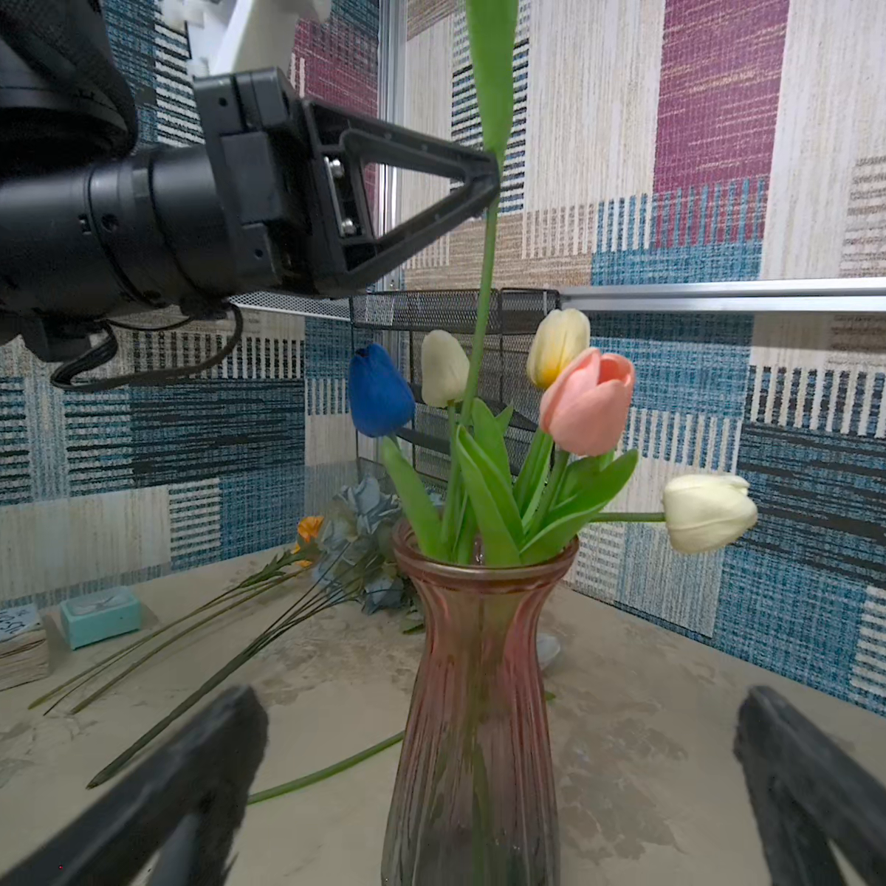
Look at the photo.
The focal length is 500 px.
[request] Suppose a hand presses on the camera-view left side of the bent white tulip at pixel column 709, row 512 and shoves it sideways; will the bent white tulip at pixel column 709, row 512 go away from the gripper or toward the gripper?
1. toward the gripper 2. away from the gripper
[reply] 2
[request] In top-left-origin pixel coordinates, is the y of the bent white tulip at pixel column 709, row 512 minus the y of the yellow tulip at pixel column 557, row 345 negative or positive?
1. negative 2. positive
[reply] 2
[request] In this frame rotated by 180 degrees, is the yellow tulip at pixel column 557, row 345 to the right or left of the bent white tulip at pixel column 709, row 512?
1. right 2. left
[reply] 1
